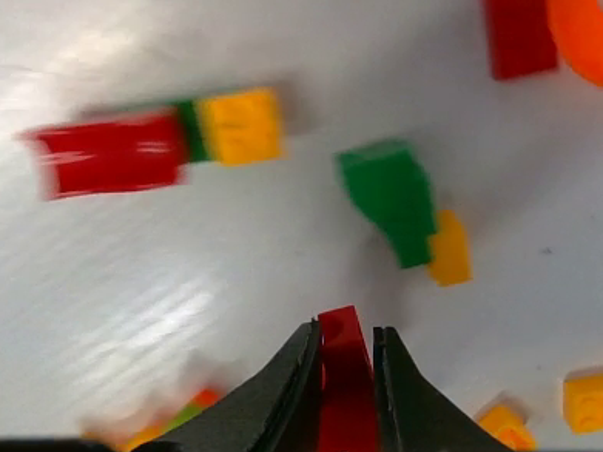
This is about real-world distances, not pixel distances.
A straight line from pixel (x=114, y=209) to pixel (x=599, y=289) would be 14.6 cm long.
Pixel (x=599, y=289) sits 18.1 cm from the camera.
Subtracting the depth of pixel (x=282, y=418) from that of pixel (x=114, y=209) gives 8.4 cm.
